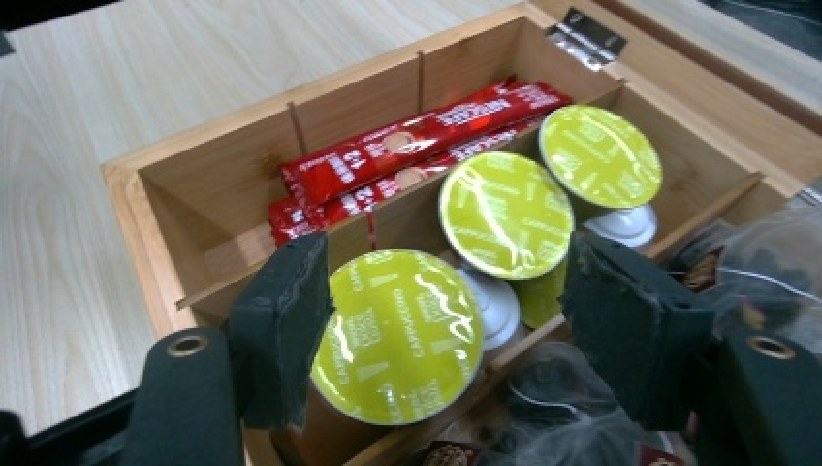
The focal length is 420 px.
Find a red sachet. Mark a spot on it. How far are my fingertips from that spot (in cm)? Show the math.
Where the fingertips would meet: pixel (443, 257), depth ≈ 11.2 cm
Red sachet: pixel (324, 175), depth ≈ 19.0 cm
Forward = object depth − fingertip depth = 19.0 − 11.2 = 7.8 cm
Right of the fingertips ≈ -4.7 cm
Down from the fingertips ≈ -3.2 cm
Total distance = √(forward² + right² + down²) = √(7.8² + (-4.7)² + (-3.2)²) = 9.7 cm
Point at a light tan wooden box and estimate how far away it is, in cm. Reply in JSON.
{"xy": [735, 136], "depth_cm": 17.7}
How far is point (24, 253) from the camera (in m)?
0.231
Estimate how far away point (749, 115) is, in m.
0.174
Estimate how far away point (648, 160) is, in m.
0.177
